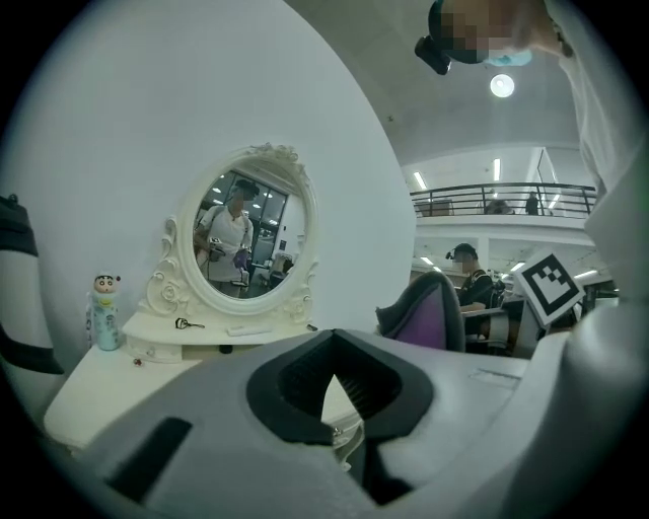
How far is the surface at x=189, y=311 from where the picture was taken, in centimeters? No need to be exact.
39
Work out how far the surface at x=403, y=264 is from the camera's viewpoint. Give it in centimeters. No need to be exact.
154
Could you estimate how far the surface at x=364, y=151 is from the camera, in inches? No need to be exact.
38
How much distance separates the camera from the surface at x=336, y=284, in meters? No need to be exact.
0.84
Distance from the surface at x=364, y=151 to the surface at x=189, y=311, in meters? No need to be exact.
1.33
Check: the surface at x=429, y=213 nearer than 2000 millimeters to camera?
Nope
